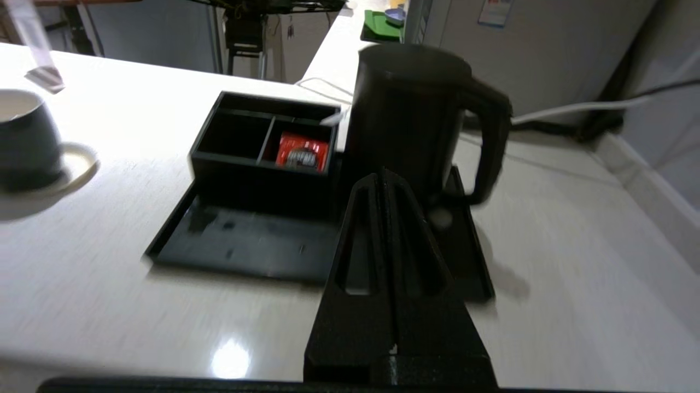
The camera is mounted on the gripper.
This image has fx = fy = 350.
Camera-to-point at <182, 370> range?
26.5 cm

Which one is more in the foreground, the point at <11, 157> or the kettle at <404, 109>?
the kettle at <404, 109>

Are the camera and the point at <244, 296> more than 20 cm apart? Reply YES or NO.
YES

